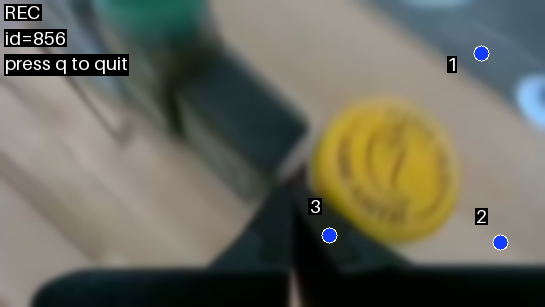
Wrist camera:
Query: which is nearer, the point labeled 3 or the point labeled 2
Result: the point labeled 3
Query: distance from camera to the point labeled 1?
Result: 61.3 inches
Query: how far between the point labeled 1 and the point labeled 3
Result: 72.4 inches
